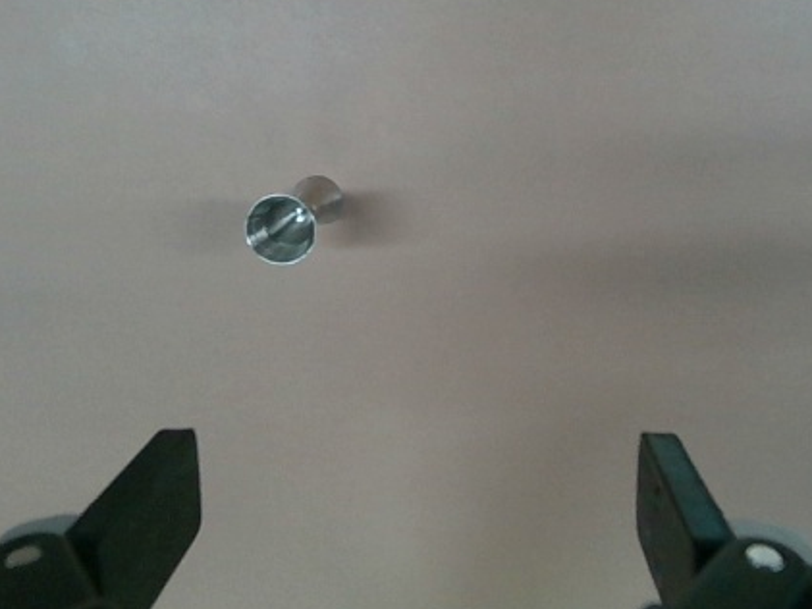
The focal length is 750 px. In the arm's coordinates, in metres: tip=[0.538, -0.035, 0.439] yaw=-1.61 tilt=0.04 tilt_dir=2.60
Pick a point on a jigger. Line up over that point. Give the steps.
Jigger: pixel (288, 222)
Where the gripper would land: (462, 206)
Offset right in the image ~ -0.116 m
Offset up in the image ~ 0.004 m
Image right, in the arm's axes = (cos(yaw), sin(yaw)) = (cos(-1.61), sin(-1.61)) = (-0.039, -0.999)
Image up, in the arm's axes = (-sin(yaw), cos(yaw)) = (0.999, -0.039)
Move = offset right * image right + offset up * image up = -0.116 * (-0.039, -0.999) + 0.004 * (0.999, -0.039) = (0.009, 0.116) m
Goal = tip + move = (0.538, -0.035) + (0.009, 0.116) = (0.547, 0.081) m
Length of the move = sqrt(0.009**2 + 0.116**2) = 0.116 m
Lined up already (within 0.02 m)? 0.116 >= 0.02, so no
